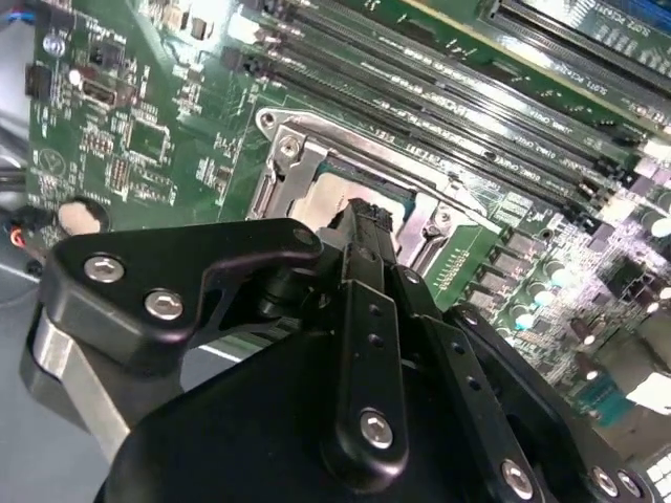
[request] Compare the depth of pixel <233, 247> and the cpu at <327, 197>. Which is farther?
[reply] The cpu at <327, 197> is the farther one.
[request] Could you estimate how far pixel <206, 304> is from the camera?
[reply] It's 9.1 centimetres away.
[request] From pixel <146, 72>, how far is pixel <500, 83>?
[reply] ~13.5 centimetres
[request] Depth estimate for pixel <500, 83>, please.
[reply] Close to 14.9 centimetres.
